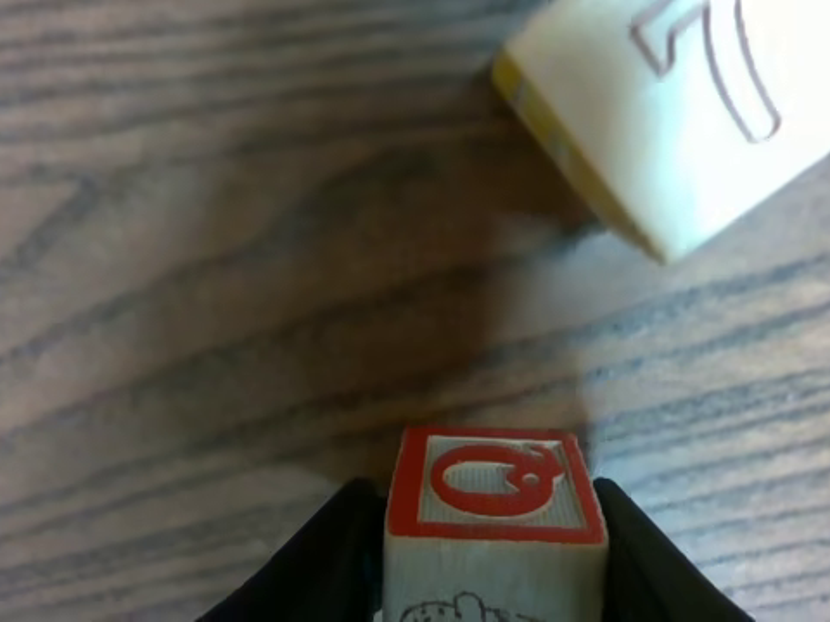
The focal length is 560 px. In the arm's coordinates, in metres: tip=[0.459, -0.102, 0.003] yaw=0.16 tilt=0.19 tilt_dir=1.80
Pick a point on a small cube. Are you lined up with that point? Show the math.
Small cube: pixel (491, 488)
Spot straight below the gripper: (461, 510)
Error right in the image: about 0.004 m
Error up in the image: about 0.013 m
Image right, in the arm's axes = (cos(yaw), sin(yaw)) = (cos(0.16), sin(0.16)) = (0.987, 0.159)
Image up, in the arm's axes = (-sin(yaw), cos(yaw)) = (-0.159, 0.987)
Move = error right * image right + error up * image up = 0.004 * (0.987, 0.159) + 0.013 * (-0.159, 0.987) = (0.002, 0.013) m
New position = tip + move = (0.459, -0.102) + (0.002, 0.013) = (0.461, -0.089) m
Length of the move = sqrt(0.002^2 + 0.013^2) = 0.013 m
Lined up (within 0.02 m)? 0.013 < 0.02, so yes
